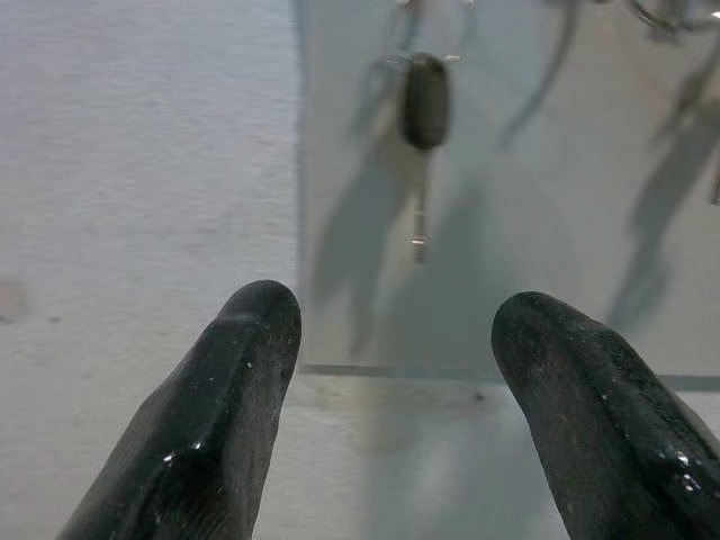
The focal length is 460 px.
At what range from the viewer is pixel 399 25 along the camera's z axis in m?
0.178

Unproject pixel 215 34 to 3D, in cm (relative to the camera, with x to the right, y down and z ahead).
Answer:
(-6.2, -9.5, 18.4)

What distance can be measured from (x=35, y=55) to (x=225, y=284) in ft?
0.398

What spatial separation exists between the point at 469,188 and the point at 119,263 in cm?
16.6

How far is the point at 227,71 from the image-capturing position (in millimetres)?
188

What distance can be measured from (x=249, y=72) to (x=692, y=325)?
23.7 cm

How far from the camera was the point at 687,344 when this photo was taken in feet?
0.744

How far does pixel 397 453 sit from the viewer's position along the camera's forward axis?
25.1 cm

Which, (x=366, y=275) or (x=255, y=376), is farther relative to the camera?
(x=366, y=275)

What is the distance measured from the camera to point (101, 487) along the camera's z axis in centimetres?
5.6

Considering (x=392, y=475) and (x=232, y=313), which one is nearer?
(x=232, y=313)

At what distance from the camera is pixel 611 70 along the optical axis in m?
0.183

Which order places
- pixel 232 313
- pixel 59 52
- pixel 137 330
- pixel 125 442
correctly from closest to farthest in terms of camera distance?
pixel 125 442
pixel 232 313
pixel 59 52
pixel 137 330

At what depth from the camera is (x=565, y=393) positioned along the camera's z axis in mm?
75

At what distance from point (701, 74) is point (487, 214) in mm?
99

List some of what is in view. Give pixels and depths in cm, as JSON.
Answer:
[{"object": "black key", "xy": [426, 104], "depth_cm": 16.2}]

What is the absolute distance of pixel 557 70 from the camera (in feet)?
0.600

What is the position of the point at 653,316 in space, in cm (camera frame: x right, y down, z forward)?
(13.8, 2.3, 22.1)
